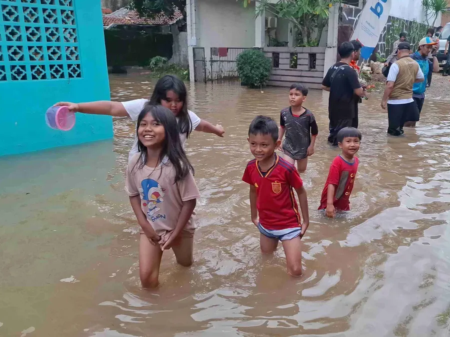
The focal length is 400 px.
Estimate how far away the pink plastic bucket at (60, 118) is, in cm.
327.1
